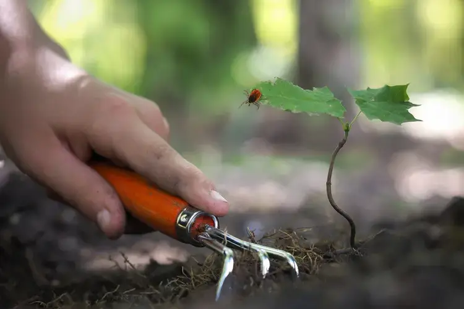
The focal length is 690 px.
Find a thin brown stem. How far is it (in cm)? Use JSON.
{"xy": [329, 190], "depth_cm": 36.0}
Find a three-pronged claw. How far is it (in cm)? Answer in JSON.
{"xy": [235, 243], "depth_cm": 35.2}
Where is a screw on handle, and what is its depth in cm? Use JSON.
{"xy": [154, 204], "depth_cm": 40.0}
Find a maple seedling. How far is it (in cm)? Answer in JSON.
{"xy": [333, 107], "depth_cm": 34.5}
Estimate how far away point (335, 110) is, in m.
0.344
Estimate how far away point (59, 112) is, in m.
0.449
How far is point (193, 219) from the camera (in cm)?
37.1
